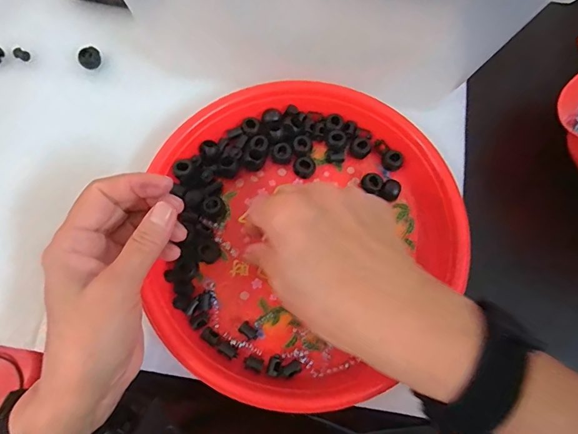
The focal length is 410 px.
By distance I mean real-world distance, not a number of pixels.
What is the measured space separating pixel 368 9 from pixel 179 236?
194 mm

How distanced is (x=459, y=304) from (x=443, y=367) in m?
0.032

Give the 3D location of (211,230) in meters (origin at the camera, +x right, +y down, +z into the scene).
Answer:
(-0.060, 0.010, 0.315)

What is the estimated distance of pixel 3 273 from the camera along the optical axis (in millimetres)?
318

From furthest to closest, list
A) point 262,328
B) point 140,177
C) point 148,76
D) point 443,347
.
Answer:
point 148,76 > point 262,328 > point 140,177 > point 443,347

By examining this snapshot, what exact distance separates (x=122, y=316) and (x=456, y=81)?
292mm

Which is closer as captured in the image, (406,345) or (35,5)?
(406,345)

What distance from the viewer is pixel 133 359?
238 mm

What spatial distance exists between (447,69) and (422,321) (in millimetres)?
219

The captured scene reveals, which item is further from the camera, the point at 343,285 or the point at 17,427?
the point at 17,427

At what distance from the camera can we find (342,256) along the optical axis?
0.640 ft

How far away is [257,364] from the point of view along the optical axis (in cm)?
29.1

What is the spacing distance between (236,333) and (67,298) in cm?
12.1

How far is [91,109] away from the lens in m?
0.354

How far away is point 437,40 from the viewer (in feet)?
0.941

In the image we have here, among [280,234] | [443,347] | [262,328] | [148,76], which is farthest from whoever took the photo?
[148,76]

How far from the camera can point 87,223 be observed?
24.0 centimetres

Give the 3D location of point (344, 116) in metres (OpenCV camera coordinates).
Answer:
(0.047, -0.085, 0.345)

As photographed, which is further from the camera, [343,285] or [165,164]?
[165,164]

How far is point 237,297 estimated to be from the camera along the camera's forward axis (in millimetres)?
308

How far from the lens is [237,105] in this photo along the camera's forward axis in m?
0.333

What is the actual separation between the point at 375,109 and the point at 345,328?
0.210 metres

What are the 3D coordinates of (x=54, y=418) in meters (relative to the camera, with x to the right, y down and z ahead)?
(-0.122, 0.105, 0.214)
